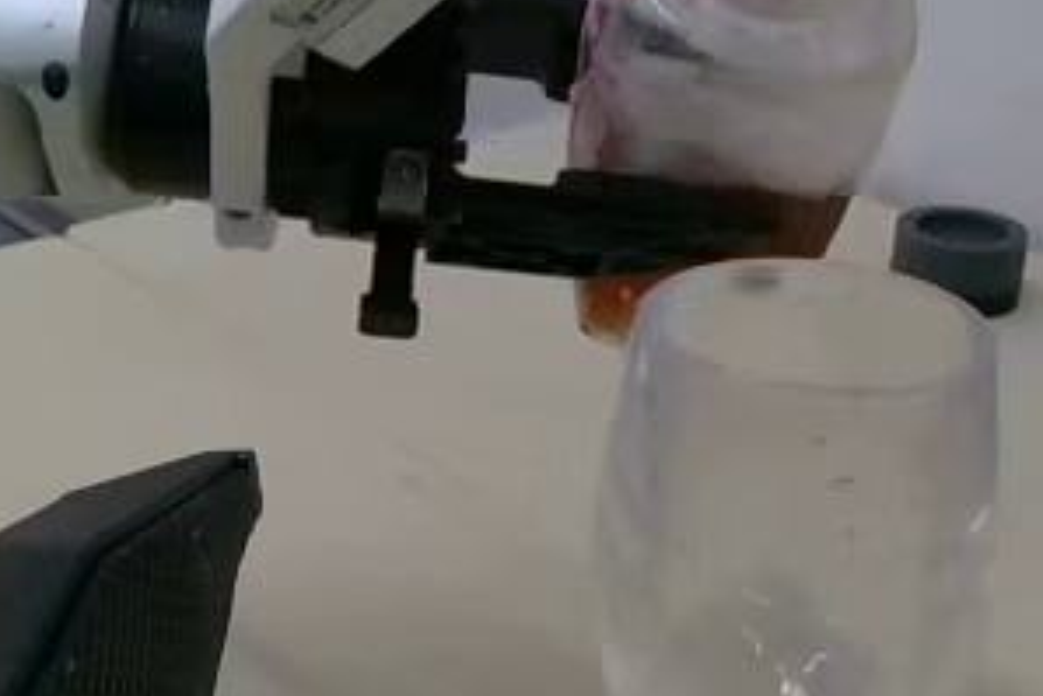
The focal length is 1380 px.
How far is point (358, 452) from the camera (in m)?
0.50
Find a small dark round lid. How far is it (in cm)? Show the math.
Position in the image: (960, 250)
Endpoints: (895, 240), (1024, 273)
Size in the image = √((1024 - 895)² + (273 - 240)²) = 133 px
Physical size ≈ 6.0 cm
Distance from the camera = focal length × physical size / size in the image = 1380 × 6.0 / 133 = 62.3 cm
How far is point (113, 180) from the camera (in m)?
0.27
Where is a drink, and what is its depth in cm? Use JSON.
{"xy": [799, 222], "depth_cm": 28.0}
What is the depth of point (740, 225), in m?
0.28
